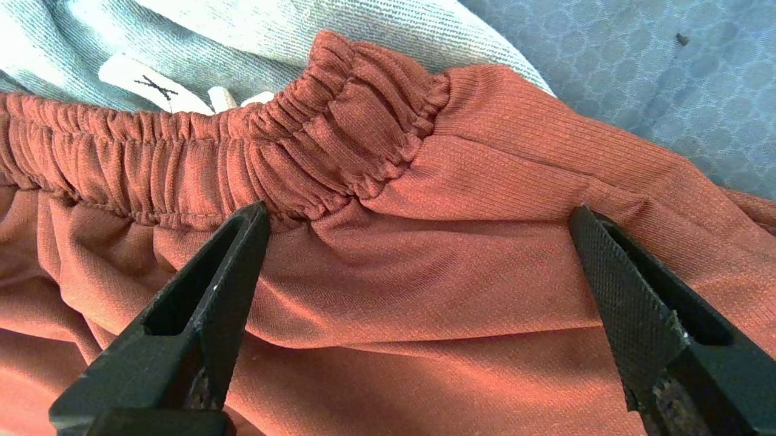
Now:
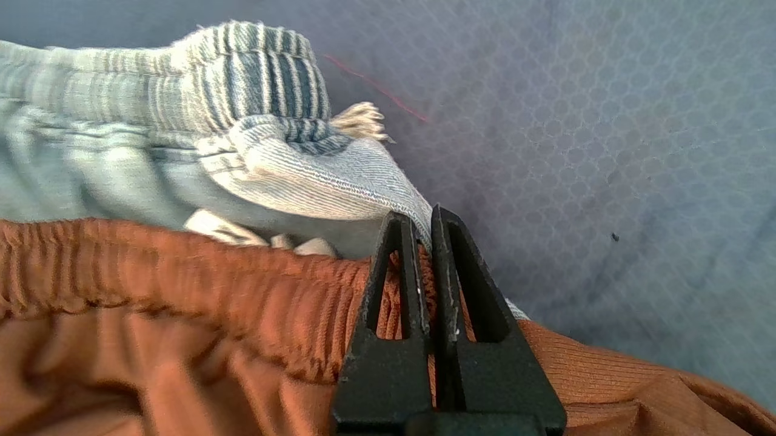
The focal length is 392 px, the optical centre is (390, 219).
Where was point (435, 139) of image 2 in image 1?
out of view
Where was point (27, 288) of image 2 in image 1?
out of view
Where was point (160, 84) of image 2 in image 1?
out of view
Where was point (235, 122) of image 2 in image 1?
out of view
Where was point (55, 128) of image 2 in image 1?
out of view
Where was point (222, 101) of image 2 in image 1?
out of view
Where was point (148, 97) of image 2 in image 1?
out of view
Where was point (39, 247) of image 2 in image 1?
out of view
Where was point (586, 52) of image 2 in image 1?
out of view
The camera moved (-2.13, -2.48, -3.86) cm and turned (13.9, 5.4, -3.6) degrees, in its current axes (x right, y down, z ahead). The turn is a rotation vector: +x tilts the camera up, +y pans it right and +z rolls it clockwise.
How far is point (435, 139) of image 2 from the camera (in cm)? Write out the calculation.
Match in image 1: out of view, so can't triangulate
Depth ≈ 17.4 cm
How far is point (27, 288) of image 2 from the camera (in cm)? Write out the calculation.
Match in image 1: out of view, so can't triangulate
Depth ≈ 14.8 cm
